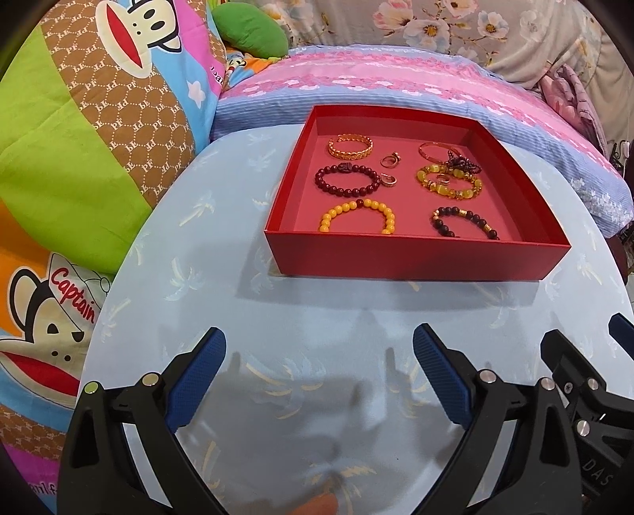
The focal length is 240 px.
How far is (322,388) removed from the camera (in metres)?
0.137

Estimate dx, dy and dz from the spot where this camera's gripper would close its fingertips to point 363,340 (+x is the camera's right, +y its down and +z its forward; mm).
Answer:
(31, 20, 23)

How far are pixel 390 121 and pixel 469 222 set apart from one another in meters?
0.184

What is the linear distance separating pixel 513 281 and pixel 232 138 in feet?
1.417

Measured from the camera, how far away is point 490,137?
0.229 m

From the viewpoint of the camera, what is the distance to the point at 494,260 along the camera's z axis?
0.141 metres

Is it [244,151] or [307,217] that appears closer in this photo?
[307,217]

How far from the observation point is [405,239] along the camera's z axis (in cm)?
13.7

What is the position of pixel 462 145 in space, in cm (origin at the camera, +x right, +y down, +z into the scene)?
(22.0, -16.9, 29.2)

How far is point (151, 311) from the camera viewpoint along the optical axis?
17.6 cm

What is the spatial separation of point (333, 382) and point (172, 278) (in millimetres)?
166

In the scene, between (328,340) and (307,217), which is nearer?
(328,340)

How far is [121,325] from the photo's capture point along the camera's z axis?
0.167m

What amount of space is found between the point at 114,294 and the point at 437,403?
0.991 ft

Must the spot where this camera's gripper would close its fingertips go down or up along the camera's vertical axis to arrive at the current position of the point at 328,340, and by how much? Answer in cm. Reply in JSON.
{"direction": "down", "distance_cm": 2.0}

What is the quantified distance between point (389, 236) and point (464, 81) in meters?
0.759

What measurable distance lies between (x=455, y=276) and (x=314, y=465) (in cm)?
16.4

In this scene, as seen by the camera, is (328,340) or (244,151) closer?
(328,340)

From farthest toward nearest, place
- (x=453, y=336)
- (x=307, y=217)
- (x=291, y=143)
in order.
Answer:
1. (x=291, y=143)
2. (x=307, y=217)
3. (x=453, y=336)

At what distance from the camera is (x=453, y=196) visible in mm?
222

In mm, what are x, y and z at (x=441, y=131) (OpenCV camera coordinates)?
(179, -182, 284)

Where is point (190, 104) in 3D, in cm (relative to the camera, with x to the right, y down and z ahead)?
(-20.9, -25.2, 30.4)

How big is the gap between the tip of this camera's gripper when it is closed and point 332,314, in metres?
0.038

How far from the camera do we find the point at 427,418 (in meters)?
0.116

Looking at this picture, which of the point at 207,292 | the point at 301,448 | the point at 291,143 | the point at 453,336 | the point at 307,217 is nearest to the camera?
the point at 301,448

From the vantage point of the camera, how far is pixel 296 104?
0.379 m

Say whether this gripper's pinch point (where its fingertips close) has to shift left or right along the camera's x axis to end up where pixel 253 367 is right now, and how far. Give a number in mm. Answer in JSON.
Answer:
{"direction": "left", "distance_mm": 43}
